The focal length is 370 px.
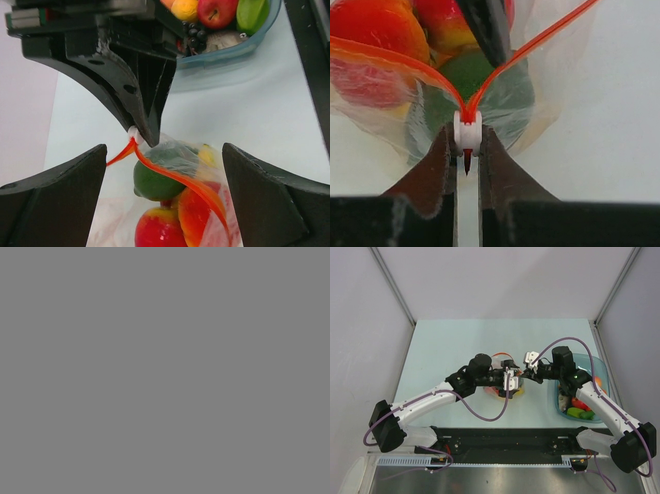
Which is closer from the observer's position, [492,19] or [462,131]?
[492,19]

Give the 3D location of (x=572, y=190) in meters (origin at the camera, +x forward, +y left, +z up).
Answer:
(0.373, -0.076, -0.065)

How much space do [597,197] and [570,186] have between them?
3.1cm

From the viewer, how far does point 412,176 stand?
0.094 metres

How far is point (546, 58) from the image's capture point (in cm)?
39.3

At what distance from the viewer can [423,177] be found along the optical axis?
0.093 m

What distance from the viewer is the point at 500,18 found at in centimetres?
10.2

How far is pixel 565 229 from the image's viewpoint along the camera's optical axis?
34 mm

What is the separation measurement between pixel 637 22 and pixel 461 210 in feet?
1.386

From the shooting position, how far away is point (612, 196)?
384 millimetres

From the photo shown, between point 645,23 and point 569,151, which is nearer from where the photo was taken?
point 569,151

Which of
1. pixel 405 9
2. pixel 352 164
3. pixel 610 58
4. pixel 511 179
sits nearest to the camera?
pixel 511 179

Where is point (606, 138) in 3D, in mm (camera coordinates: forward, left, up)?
(394, -117, -15)

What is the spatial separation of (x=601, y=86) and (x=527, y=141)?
0.107 metres

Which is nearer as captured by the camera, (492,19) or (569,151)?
(492,19)

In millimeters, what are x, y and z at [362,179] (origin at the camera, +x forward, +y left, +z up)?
(324, 118, -49)

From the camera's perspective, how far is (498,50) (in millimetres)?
110

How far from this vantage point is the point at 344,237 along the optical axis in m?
0.033

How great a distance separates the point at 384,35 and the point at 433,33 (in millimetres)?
49

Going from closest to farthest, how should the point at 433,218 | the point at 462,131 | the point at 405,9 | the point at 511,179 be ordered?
the point at 433,218 → the point at 511,179 → the point at 462,131 → the point at 405,9

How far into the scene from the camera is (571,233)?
0.112 feet

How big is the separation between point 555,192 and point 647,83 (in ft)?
0.547

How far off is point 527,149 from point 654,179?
14.2 centimetres
